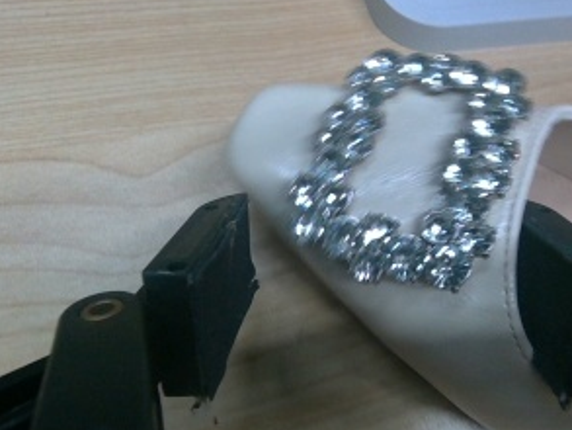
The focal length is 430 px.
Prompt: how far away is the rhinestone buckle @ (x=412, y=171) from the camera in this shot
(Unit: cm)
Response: 9.8 cm

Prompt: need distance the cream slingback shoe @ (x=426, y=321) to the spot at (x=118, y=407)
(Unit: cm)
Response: 5.6 cm

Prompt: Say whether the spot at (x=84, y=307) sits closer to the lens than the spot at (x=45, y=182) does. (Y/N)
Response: Y

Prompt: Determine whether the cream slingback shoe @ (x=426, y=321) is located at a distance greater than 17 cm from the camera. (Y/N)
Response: N

